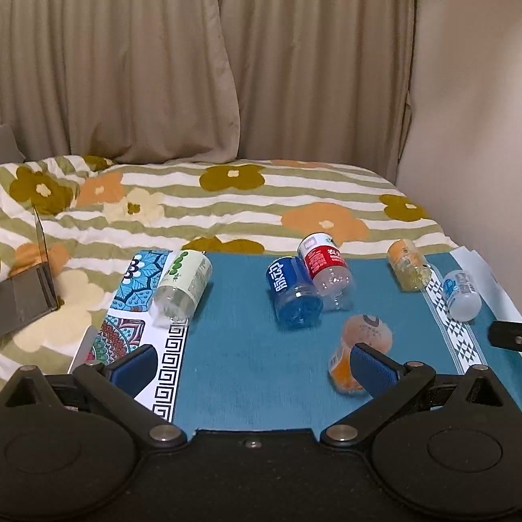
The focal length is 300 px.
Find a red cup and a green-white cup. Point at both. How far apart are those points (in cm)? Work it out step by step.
Red cup: pixel (324, 265), depth: about 42.6 cm
Green-white cup: pixel (182, 283), depth: about 38.4 cm
Gap in the image plane: about 19.8 cm
Depth gap = 42.6 - 38.4 = 4.2 cm
Total distance = sqrt(gap in the image plane^2 + depth gap^2) = sqrt(19.8^2 + 4.2^2) = 20.2 cm
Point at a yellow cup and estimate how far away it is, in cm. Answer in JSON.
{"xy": [408, 265], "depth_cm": 44.8}
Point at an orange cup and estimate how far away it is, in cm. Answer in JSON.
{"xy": [367, 330], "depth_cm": 29.8}
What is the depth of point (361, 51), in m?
1.084
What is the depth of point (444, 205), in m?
1.089
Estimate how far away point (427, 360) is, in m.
0.365
